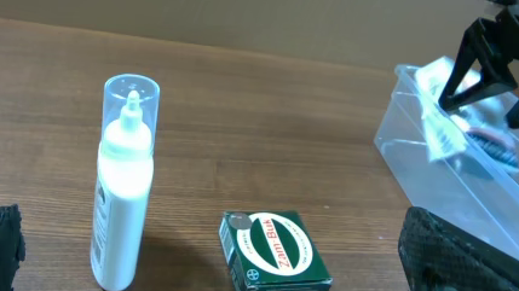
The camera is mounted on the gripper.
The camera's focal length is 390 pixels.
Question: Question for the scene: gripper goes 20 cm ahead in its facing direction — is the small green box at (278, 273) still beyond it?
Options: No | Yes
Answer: No

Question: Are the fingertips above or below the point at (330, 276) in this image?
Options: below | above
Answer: above

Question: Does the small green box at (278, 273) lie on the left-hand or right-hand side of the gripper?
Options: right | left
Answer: right

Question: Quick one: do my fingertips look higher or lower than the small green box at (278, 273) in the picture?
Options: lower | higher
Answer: higher

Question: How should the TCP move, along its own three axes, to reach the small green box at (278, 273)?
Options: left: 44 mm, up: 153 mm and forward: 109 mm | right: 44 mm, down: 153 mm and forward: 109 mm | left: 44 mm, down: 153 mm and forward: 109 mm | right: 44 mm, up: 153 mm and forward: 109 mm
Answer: right: 44 mm, down: 153 mm and forward: 109 mm

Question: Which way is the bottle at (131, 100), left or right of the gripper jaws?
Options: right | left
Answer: left

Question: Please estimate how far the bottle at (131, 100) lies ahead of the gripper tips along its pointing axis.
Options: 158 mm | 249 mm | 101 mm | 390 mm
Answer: 101 mm

